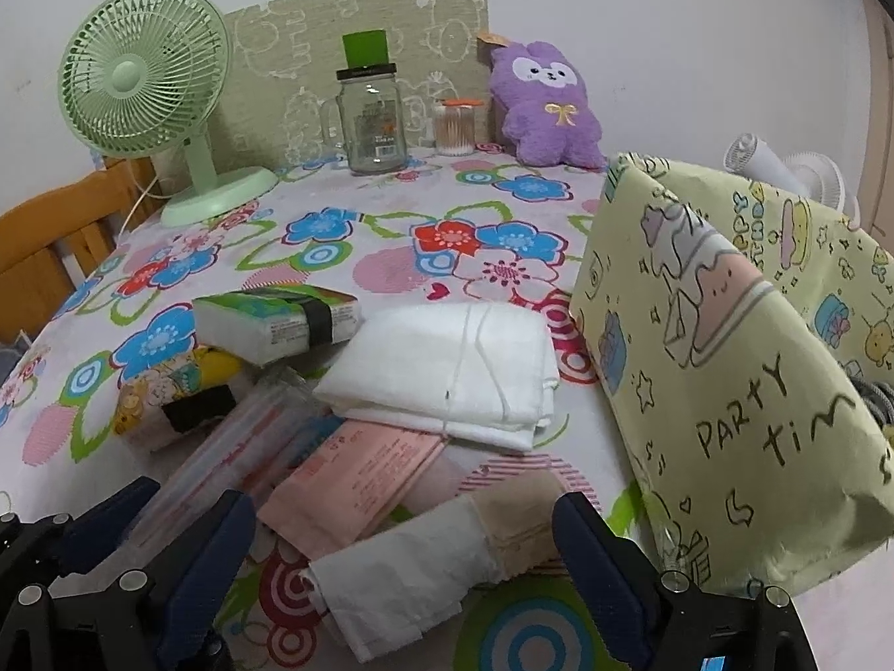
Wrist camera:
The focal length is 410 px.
1. Say the depth of the white cloth seen at (459, 369).
(1) 0.081 meters (2) 0.150 meters
2
2. How far is the yellow cartoon-print fabric box seen at (727, 303) from where the picture was taken?
(1) 0.036 meters (2) 0.073 meters
2
3. Can u tell how long the white cloth seen at (459, 369) is
(1) 0.087 meters (2) 0.040 meters
1
4. Give the depth of the purple plush seen at (551, 124) relative to the camera.
(1) 0.397 meters (2) 0.209 meters
1
